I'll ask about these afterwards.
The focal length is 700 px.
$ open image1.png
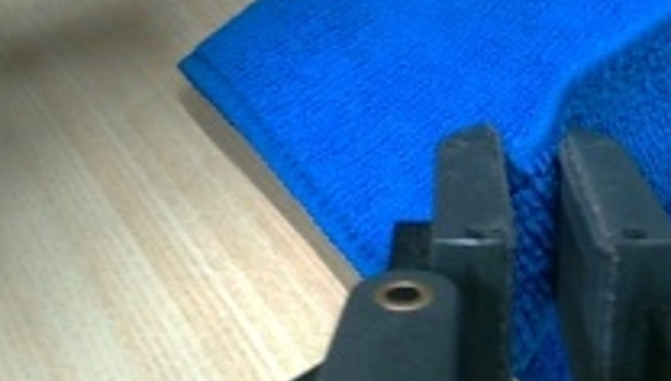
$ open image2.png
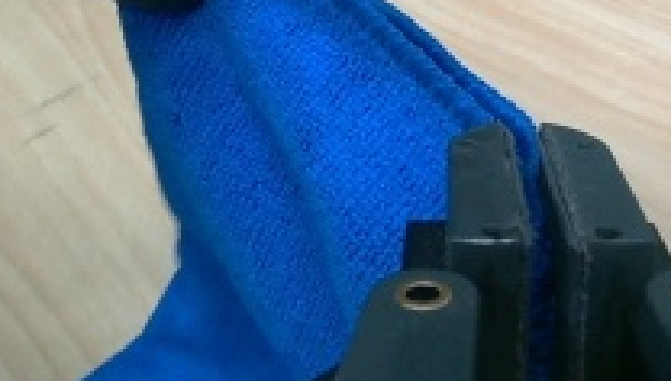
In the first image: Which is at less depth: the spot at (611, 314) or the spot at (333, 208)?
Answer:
spot at (611, 314)
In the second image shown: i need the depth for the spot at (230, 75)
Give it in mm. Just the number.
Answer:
159
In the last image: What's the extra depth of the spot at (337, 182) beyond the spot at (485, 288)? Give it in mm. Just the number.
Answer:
46
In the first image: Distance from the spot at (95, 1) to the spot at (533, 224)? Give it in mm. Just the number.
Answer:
172
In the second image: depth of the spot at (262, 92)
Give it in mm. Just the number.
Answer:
150
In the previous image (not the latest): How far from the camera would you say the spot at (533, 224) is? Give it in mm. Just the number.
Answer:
93
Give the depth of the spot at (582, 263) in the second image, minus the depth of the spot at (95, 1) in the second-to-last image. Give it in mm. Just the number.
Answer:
-150
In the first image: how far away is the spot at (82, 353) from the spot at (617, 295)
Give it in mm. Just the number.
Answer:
123
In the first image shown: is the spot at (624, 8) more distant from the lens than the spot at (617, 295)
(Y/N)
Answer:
Y.
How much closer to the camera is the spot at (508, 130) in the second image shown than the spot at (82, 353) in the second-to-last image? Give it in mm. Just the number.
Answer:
60
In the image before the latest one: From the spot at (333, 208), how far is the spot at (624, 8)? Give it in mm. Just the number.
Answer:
81
